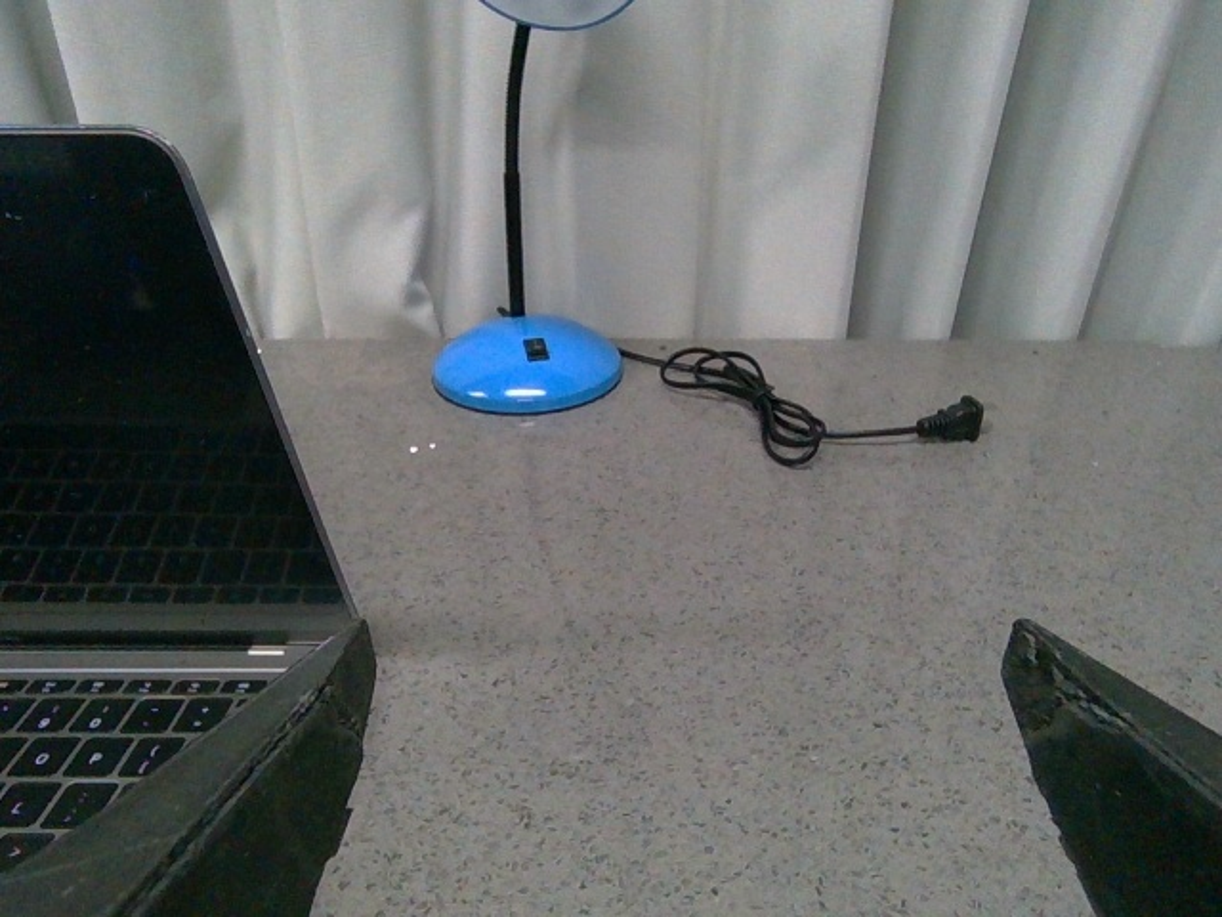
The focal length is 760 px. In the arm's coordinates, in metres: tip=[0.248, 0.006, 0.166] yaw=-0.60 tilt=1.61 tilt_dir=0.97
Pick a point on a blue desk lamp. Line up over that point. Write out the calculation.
Blue desk lamp: pixel (526, 365)
Where the gripper would land: below the picture
Gap right in the picture: about -0.072 m
Gap up in the picture: about 0.428 m
Picture right, in the arm's axes = (cos(yaw), sin(yaw)) = (cos(-0.60), sin(-0.60)) = (0.825, -0.565)
Picture up, in the arm's axes = (-sin(yaw), cos(yaw)) = (0.565, 0.825)
Move = gap right * picture right + gap up * picture up = -0.072 * (0.825, -0.565) + 0.428 * (0.565, 0.825) = (0.182, 0.394) m
Goal = tip + move = (0.248, 0.006) + (0.182, 0.394) = (0.430, 0.400) m
Distance to move = sqrt(0.182^2 + 0.394^2) = 0.434 m
Lined up already (within 0.02 m)? 0.434 >= 0.02, so no
